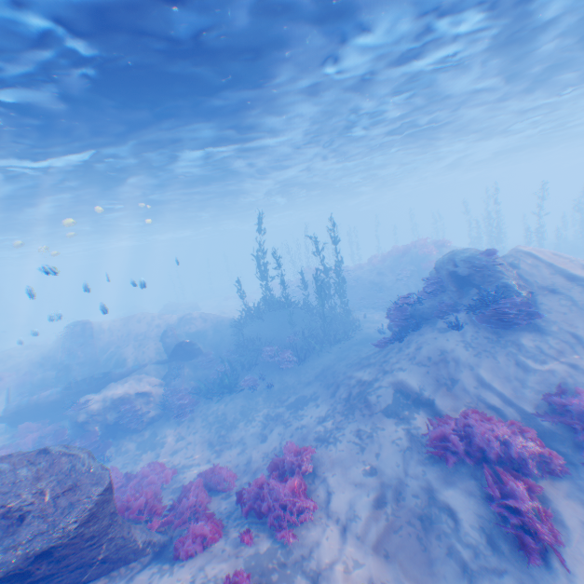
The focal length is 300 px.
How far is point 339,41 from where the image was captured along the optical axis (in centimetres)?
1020

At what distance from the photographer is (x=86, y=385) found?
17640 millimetres

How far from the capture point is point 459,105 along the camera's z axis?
1843cm

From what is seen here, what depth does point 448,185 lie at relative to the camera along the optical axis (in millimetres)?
66452

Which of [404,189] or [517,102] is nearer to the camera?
[517,102]

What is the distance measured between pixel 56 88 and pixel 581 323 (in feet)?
59.6

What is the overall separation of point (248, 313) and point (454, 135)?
22.8m

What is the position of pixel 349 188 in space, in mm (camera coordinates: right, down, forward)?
(8327, -14897, 43003)

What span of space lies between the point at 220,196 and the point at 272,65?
21520mm

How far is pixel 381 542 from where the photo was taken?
6.30 m

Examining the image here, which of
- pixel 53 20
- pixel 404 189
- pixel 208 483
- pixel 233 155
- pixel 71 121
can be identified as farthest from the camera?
pixel 404 189

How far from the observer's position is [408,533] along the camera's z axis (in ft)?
20.5

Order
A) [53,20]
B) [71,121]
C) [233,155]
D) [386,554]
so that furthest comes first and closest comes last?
[233,155], [71,121], [53,20], [386,554]

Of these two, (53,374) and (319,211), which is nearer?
(53,374)

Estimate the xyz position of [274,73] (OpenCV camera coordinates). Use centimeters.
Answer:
(-67, -827, 1131)

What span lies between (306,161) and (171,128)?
12.7 m

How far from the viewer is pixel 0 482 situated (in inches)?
236

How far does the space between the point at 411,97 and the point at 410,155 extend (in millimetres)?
14698

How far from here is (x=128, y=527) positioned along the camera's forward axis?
6987 mm

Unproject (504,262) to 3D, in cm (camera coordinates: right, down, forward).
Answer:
(812, -114, 1136)

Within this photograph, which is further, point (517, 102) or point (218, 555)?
point (517, 102)

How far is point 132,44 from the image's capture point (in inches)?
338

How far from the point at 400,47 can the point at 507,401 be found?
500 inches
